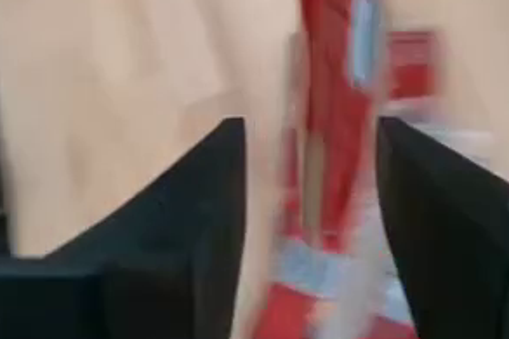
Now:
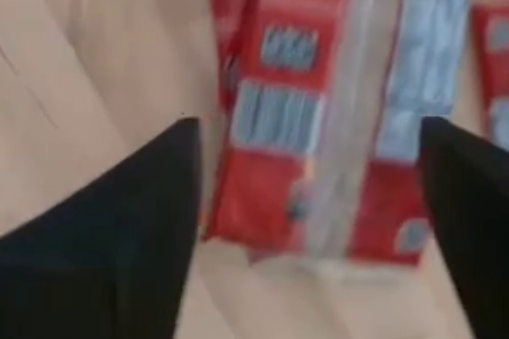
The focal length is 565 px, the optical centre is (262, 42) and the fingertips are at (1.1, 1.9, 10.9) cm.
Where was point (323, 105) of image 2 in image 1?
[339, 263]
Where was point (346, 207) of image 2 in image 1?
out of view
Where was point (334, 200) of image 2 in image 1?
[337, 334]
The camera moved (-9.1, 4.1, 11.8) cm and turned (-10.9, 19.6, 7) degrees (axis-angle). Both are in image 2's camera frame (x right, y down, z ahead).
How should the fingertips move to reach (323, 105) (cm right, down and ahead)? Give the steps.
In image 1: (339, 263)
Lens distortion: small
Without the rotation = (339, 263) rotated by (10.9, -19.6, -7) degrees = (164, 148)
Parallax in x = 164 - 323 = -159 px
Pixels from centre = 164 - 262 = -98 px
Depth = (focal length · move right - pixels from centre · move ahead) / parallax = (565 · (-9.1) - (-98) · 11.8) / (-159) = (-5141.5 - (-1156.4)) / (-159) = -3985.1 / (-159) = 25.1 cm
Right of the camera = (x - centre x) · depth / focal length = (323 - 262) · 25.1 / 565 = 2.7 cm
Down from the camera = (y - centre y) · depth / focal length = (105 - 42) · 25.1 / 565 = 2.8 cm
Offset = (right, down, depth) - fingertips = (2.7, 2.8, 25.1) - (1.1, 1.9, 10.9) = (1.6, 0.9, 14.2) cm
Between the fingers? no
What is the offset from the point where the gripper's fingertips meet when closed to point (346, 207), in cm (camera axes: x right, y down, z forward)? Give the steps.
In image 1: out of view, so can't triangulate
Estimated depth ≈ 25.1 cm
Right of the camera = (x - centre x) · depth / focal length = (346 - 262) · 25.1 / 565 = 3.7 cm
Down from the camera = (y - centre y) · depth / focal length = (207 - 42) · 25.1 / 565 = 7.3 cm
Offset = (right, down, depth) - fingertips = (3.7, 7.3, 25.1) - (1.1, 1.9, 10.9) = (2.6, 5.4, 14.2) cm
Between the fingers? no
